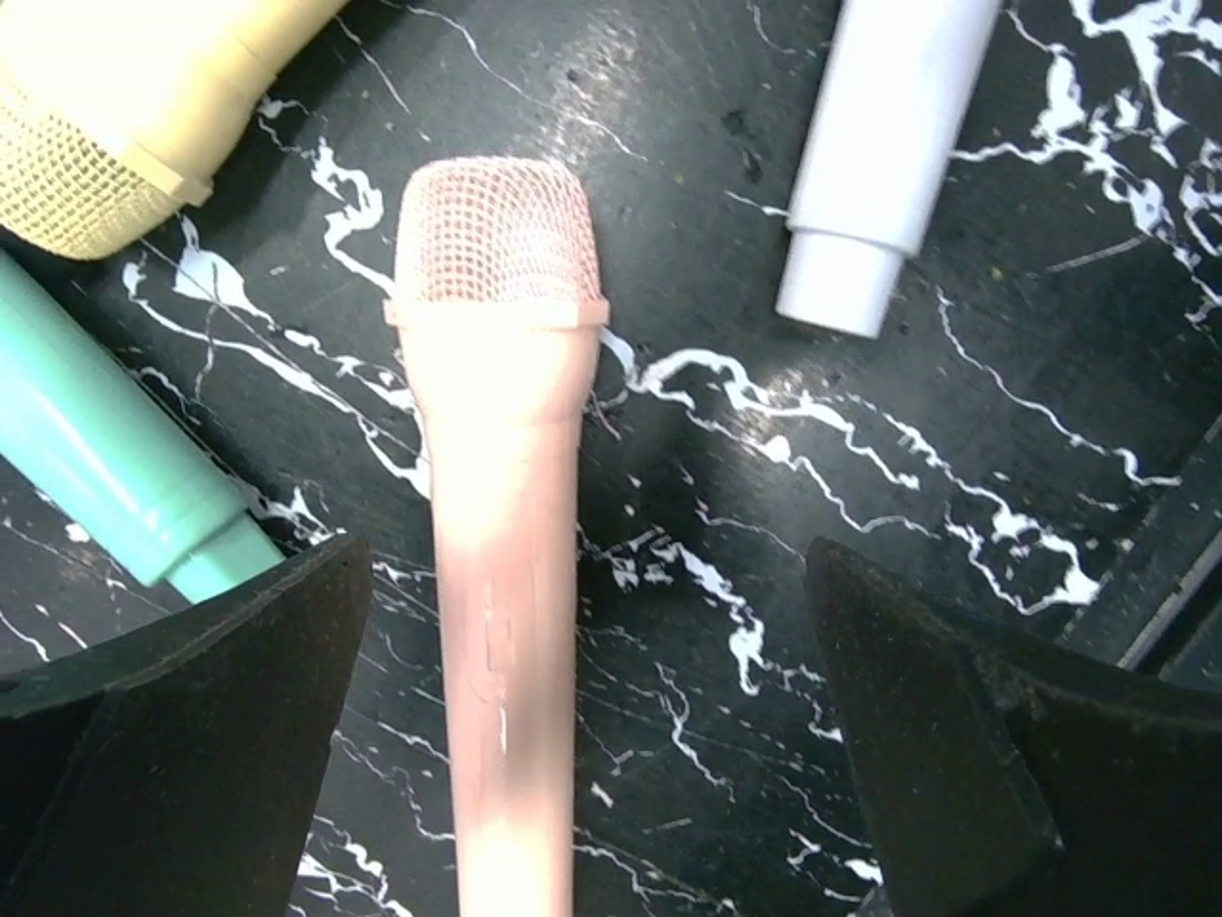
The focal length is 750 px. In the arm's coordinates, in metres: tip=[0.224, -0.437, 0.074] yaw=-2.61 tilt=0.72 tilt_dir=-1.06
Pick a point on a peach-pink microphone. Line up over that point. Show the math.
Peach-pink microphone: pixel (499, 306)
Spot straight below the gripper: (586, 518)
Error right in the picture: about -0.019 m
Error up in the picture: about 0.049 m
Picture right, in the arm's axes = (cos(yaw), sin(yaw)) = (cos(-2.61), sin(-2.61)) = (-0.862, -0.507)
Picture up, in the arm's axes = (-sin(yaw), cos(yaw)) = (0.507, -0.862)
Move = error right * picture right + error up * picture up = -0.019 * (-0.862, -0.507) + 0.049 * (0.507, -0.862) = (0.041, -0.033) m
Goal = tip + move = (0.224, -0.437) + (0.041, -0.033) = (0.265, -0.470) m
Length of the move = sqrt(0.041^2 + (-0.033)^2) = 0.053 m
Lined up to begin with (within 0.02 m)? 0.053 >= 0.02, so no
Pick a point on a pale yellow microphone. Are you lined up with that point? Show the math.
Pale yellow microphone: pixel (128, 96)
Spot straight below the gripper: (586, 518)
Error right in the picture: about -0.090 m
Error up in the picture: about 0.089 m
Picture right, in the arm's axes = (cos(yaw), sin(yaw)) = (cos(-2.61), sin(-2.61)) = (-0.862, -0.507)
Picture up, in the arm's axes = (-sin(yaw), cos(yaw)) = (0.507, -0.862)
Move = error right * picture right + error up * picture up = -0.090 * (-0.862, -0.507) + 0.089 * (0.507, -0.862) = (0.123, -0.031) m
Goal = tip + move = (0.224, -0.437) + (0.123, -0.031) = (0.347, -0.468) m
Length of the move = sqrt(0.123^2 + (-0.031)^2) = 0.127 m
Lined up (within 0.02 m)? 0.127 >= 0.02, so no
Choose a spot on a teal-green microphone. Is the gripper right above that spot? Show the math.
Teal-green microphone: pixel (90, 440)
Spot straight below the gripper: (586, 518)
Error right in the picture: about -0.115 m
Error up in the picture: about 0.019 m
Picture right, in the arm's axes = (cos(yaw), sin(yaw)) = (cos(-2.61), sin(-2.61)) = (-0.862, -0.507)
Picture up, in the arm's axes = (-sin(yaw), cos(yaw)) = (0.507, -0.862)
Move = error right * picture right + error up * picture up = -0.115 * (-0.862, -0.507) + 0.019 * (0.507, -0.862) = (0.109, 0.042) m
Goal = tip + move = (0.224, -0.437) + (0.109, 0.042) = (0.333, -0.395) m
Length of the move = sqrt(0.109^2 + 0.042^2) = 0.117 m
Lined up (within 0.02 m)? 0.117 >= 0.02, so no
